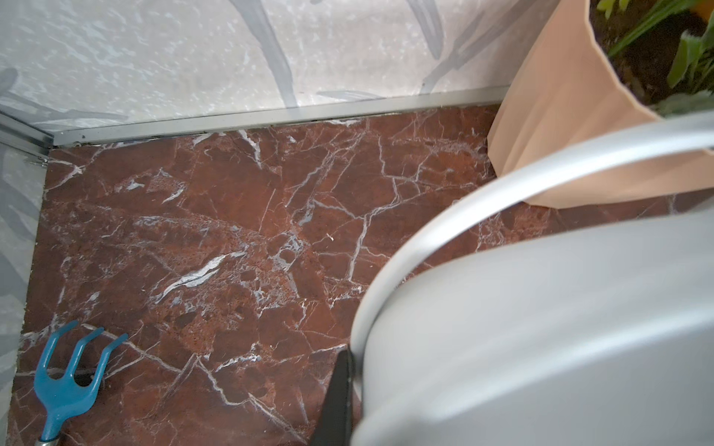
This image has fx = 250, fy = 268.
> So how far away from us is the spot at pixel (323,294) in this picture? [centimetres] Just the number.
31.5
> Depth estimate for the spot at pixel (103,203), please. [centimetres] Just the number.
34.4
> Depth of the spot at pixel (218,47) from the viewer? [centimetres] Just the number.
28.5
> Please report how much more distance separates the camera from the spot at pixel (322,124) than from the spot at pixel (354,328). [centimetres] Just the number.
27.3
